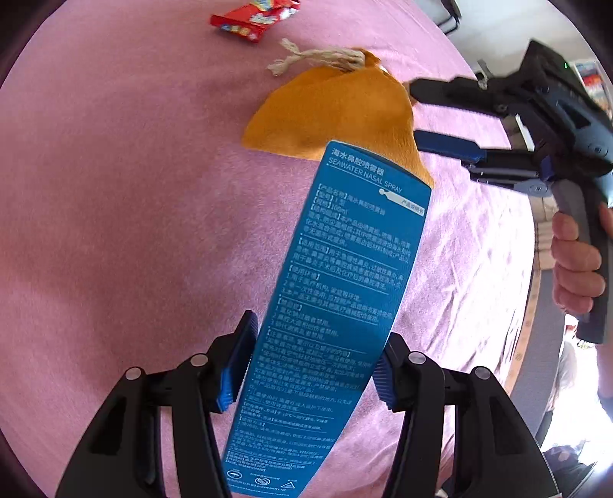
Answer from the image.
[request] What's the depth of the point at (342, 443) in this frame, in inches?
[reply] Around 6.1 inches.
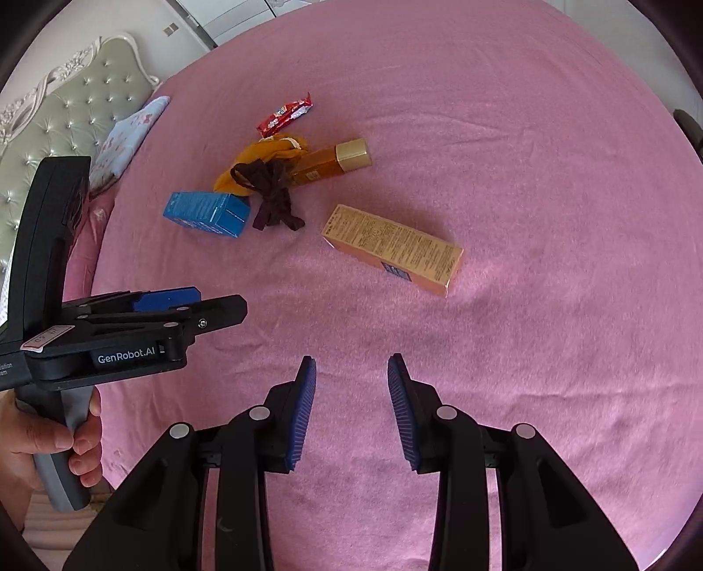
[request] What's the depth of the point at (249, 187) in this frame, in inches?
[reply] Around 10.6 inches.
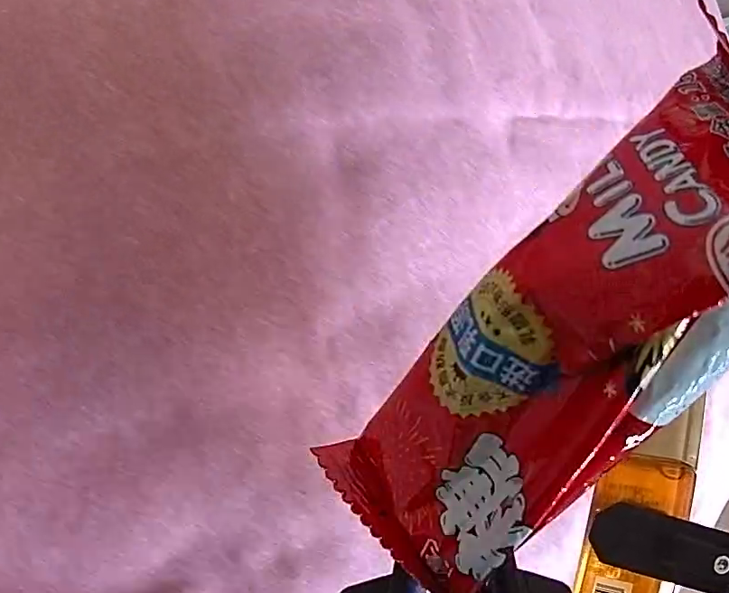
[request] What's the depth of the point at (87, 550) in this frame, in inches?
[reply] Around 5.4 inches.
